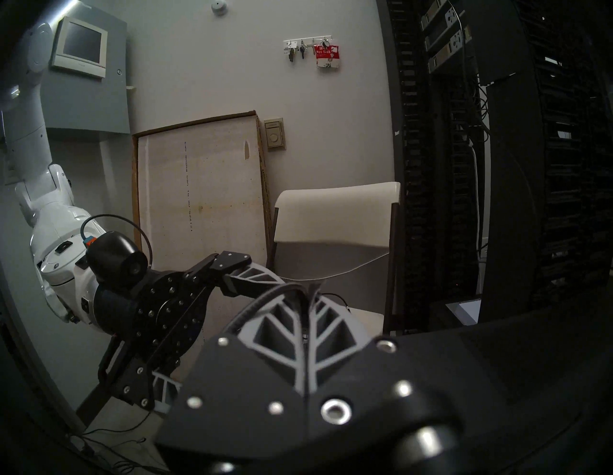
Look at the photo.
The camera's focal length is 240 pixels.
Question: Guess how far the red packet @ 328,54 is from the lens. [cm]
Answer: 93.6 centimetres.

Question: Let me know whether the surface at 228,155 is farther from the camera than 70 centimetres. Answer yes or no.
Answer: Yes.

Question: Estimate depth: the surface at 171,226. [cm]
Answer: 101.8 centimetres.

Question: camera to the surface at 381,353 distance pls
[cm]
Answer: 7.0 centimetres.

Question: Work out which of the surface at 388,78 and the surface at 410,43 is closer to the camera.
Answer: The surface at 410,43.

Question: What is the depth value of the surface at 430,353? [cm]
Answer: 29.1 centimetres.

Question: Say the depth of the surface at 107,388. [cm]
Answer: 13.4 centimetres.

